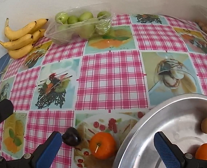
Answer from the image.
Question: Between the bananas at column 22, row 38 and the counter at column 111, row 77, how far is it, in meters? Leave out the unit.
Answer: 0.350

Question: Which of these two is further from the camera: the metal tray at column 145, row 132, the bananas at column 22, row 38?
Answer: bananas

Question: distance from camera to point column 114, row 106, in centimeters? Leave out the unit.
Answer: 17.4

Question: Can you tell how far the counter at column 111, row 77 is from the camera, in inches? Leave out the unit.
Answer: 7.9

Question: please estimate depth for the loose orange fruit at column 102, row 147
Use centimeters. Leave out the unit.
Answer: 11.9

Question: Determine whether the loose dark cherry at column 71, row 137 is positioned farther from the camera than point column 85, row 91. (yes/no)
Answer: no

